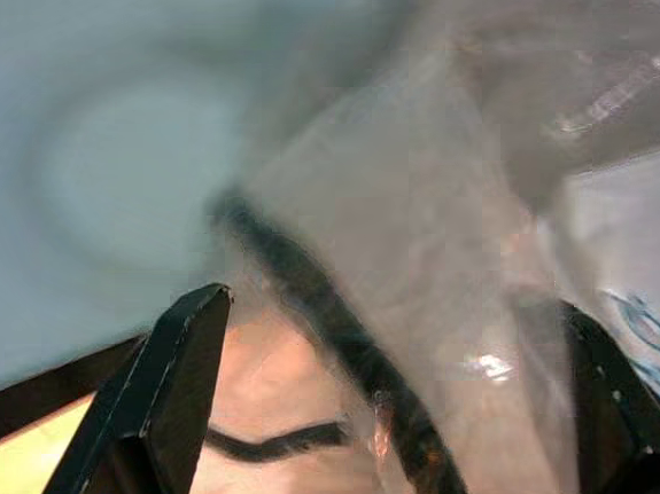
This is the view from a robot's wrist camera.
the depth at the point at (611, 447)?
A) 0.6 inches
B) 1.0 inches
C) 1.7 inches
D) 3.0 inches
D) 3.0 inches
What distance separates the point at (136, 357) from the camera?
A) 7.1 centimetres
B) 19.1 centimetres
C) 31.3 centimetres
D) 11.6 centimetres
A) 7.1 centimetres
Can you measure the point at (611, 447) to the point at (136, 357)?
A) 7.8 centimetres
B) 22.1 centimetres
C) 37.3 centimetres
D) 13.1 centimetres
A) 7.8 centimetres
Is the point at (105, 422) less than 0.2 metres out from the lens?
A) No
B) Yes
B) Yes
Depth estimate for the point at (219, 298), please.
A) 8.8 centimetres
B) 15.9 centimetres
A) 8.8 centimetres
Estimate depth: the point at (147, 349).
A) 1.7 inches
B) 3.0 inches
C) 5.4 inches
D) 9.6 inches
B) 3.0 inches
